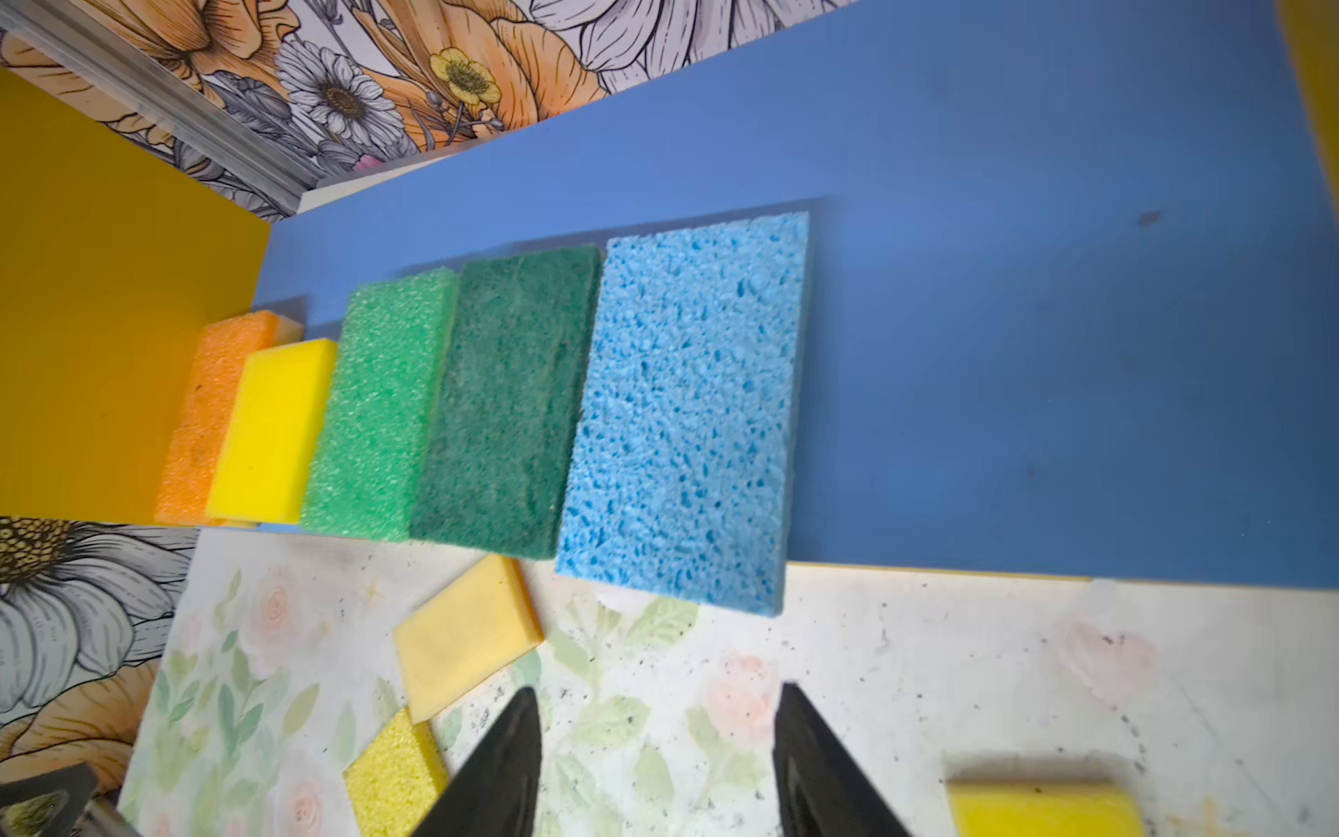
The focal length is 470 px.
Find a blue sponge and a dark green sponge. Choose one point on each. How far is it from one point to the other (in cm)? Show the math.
Blue sponge: at (676, 527), depth ~ 14.7 cm
Dark green sponge: at (499, 448), depth ~ 17.7 cm
Gap across the image ~ 6.9 cm
Depth gap = 17.7 - 14.7 = 3.0 cm
Straight-line distance = sqrt(gap across the image**2 + depth gap**2) = sqrt(6.9**2 + 3.0**2) = 7.5 cm
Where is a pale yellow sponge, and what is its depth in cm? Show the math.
Location: (476, 626)
Opposite edges: (434, 597), (487, 676)
Size in pixels = sqrt((487 - 434)**2 + (676 - 597)**2) = 95 px
True size ~ 7.3 cm
Distance from the camera = focal length * true size / size in pixels = 470 * 7.3 / 95 = 36.1 cm
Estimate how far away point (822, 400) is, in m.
0.152
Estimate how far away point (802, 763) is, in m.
0.072
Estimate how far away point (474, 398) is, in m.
0.188
